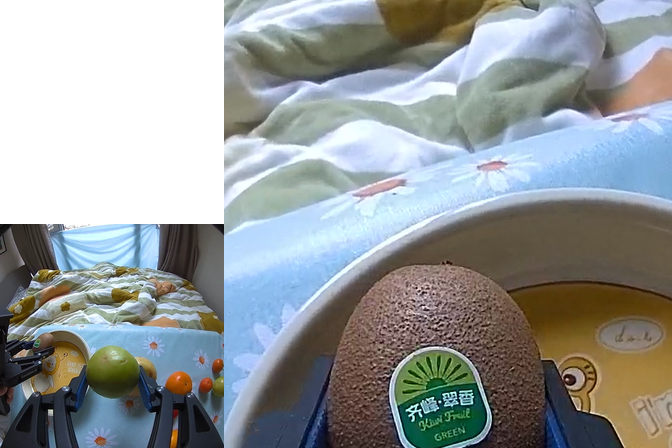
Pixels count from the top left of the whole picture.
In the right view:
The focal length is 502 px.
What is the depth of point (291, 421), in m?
0.090
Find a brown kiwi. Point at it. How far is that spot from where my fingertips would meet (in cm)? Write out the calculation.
Where the fingertips would meet: at (434, 373), depth ≈ 13.1 cm
Brown kiwi: at (438, 409), depth ≈ 8.7 cm
Forward = object depth - fingertip depth = 8.7 - 13.1 = -4.4 cm
Right of the fingertips ≈ 0.1 cm
Down from the fingertips ≈ -0.5 cm
Distance = sqrt(forward^2 + right^2 + down^2) = sqrt((-4.4)^2 + 0.1^2 + (-0.5)^2) = 4.4 cm
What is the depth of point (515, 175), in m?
0.198
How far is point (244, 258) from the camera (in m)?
0.186
